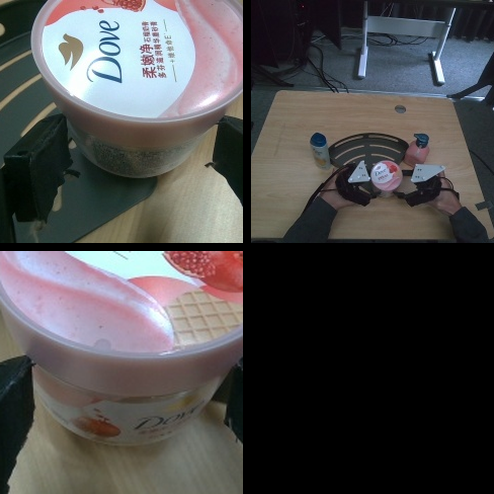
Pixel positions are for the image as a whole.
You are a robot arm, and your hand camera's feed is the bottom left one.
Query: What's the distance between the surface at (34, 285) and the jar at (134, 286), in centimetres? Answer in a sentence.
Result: The surface at (34, 285) and the jar at (134, 286) are 2.6 cm apart.
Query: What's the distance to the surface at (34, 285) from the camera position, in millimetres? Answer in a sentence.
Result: From the viewpoint of this photo, the surface at (34, 285) is 77 mm away.
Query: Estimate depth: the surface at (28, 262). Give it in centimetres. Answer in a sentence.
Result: The distance from the camera to the surface at (28, 262) is 8.0 cm.
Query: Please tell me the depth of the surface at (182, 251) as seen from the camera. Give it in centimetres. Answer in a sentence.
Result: Looking through the camera, the surface at (182, 251) is about 8.4 cm away.
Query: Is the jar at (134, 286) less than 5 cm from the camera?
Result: No
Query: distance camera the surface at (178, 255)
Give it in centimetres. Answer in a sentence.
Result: The estimated depth of the surface at (178, 255) from the camera is 8.4 cm.
